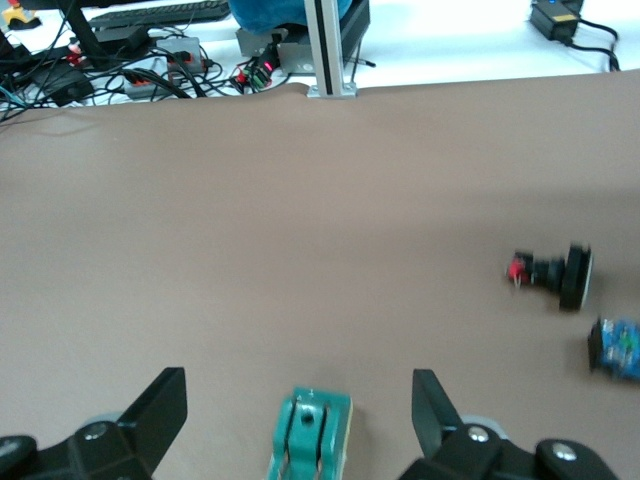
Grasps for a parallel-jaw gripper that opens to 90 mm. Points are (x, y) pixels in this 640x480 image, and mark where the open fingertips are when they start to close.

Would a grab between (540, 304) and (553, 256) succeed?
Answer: Yes

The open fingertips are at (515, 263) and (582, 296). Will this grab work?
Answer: No

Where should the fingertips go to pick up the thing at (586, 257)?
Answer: [[544, 319], [557, 246]]

